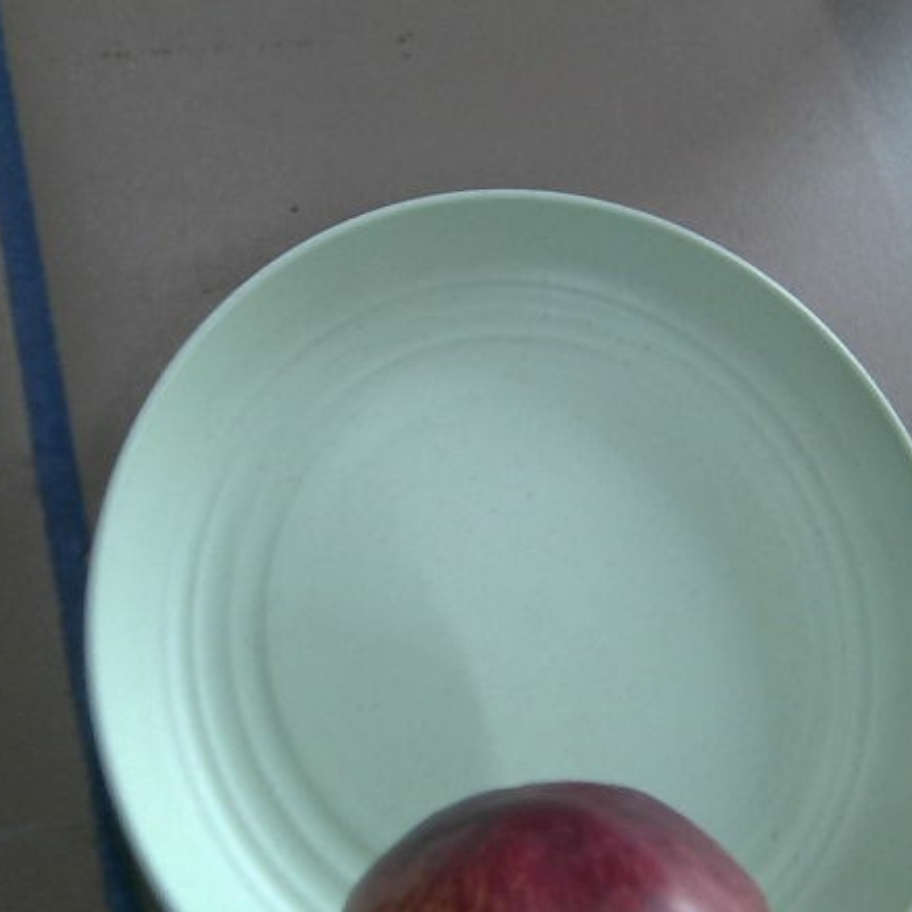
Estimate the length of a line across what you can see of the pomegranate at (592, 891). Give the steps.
Physical size ≈ 5.7 cm
Edges: (352, 891), (761, 891)
Apparent size = 761 - 352 = 409 px
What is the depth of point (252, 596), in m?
0.24
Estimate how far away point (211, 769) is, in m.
0.22
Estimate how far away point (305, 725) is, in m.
0.23
